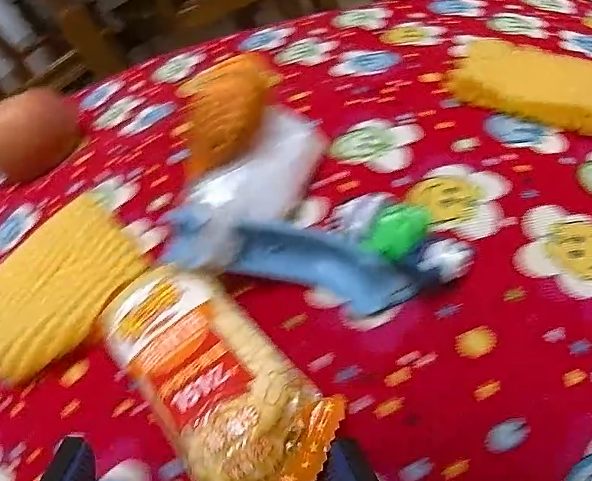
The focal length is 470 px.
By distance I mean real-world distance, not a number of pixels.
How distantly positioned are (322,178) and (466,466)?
0.418ft

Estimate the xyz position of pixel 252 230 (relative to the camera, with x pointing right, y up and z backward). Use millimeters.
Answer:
(-14, 3, -156)

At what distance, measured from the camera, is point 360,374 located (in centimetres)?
13.3

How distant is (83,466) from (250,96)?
0.132 metres

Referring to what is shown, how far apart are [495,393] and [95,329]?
0.146 m

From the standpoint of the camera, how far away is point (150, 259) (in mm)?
190

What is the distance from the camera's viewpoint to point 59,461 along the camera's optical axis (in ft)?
0.282

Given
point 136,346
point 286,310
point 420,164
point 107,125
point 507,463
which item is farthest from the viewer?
point 107,125

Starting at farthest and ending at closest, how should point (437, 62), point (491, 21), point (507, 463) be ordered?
point (491, 21) → point (437, 62) → point (507, 463)

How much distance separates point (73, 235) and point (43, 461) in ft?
0.331

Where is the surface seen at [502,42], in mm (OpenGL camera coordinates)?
(128, 124, -252)

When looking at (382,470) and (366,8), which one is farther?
(366,8)

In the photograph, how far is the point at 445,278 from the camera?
141 millimetres

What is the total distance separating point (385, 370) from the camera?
13.2cm

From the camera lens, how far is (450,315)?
140mm

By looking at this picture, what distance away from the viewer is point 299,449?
108 millimetres

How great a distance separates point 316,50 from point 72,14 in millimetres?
954

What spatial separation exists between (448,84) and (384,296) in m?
0.121

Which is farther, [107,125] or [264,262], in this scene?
[107,125]

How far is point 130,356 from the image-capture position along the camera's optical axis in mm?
136

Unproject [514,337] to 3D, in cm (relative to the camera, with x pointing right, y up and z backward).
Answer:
(6.6, -2.6, -12.8)

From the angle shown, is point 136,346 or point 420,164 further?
point 420,164

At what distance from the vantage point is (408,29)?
286mm
